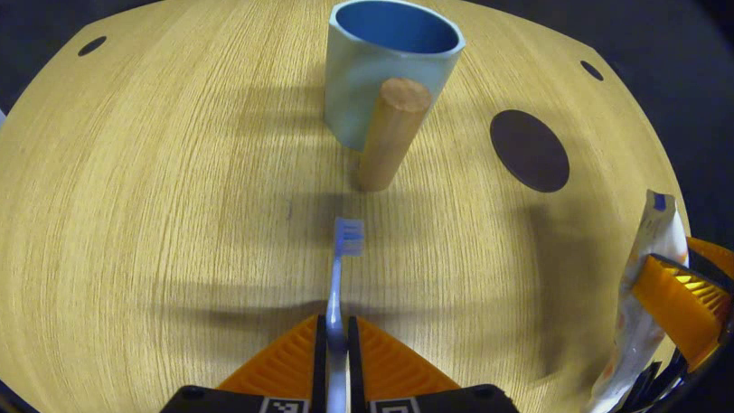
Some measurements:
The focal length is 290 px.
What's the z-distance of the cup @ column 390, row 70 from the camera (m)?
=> approx. 0.128m
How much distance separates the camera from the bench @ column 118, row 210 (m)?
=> approx. 0.152m
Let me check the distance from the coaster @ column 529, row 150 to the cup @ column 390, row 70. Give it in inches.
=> approx. 6.5in
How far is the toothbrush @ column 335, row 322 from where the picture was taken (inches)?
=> approx. 5.1in
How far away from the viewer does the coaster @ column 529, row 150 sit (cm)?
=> approx. 22.4cm
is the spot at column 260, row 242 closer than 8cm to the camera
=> no
